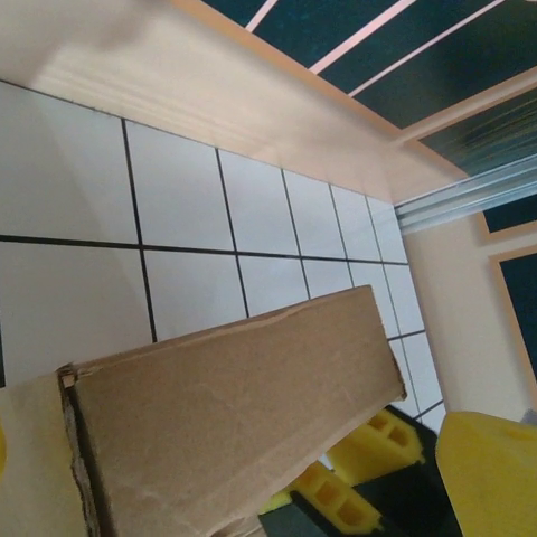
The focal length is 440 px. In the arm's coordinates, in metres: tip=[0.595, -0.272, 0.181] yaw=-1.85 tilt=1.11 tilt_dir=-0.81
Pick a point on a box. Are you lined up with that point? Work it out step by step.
Box: pixel (168, 439)
Going straight down, the gripper lands at: (179, 435)
Offset right in the picture: about -0.003 m
Offset up in the picture: about -0.001 m
Picture right, in the arm's axes = (cos(yaw), sin(yaw)) = (cos(-1.85), sin(-1.85)) = (-0.276, -0.961)
Picture up, in the arm's axes = (-sin(yaw), cos(yaw)) = (0.961, -0.276)
Move = offset right * picture right + offset up * picture up = -0.003 * (-0.276, -0.961) + (-0.001) * (0.961, -0.276) = (0.000, 0.003) m
New position = tip + move = (0.595, -0.272) + (0.000, 0.003) = (0.595, -0.269) m
Length of the move = sqrt(0.000^2 + 0.003^2) = 0.003 m
Lined up (within 0.02 m)? 0.003 < 0.02, so yes
